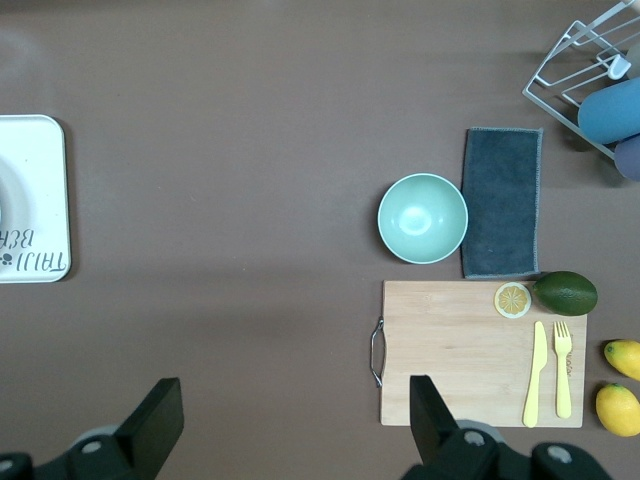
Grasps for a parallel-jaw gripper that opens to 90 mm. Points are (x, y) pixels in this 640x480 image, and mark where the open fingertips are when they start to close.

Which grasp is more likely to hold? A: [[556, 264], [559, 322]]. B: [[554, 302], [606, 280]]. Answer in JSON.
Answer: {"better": "A", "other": "finger_hits_object"}

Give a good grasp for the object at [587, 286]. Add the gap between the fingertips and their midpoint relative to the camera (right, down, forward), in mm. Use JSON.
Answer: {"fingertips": [[552, 319], [569, 264]], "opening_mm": 87, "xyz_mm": [361, 76, 580]}

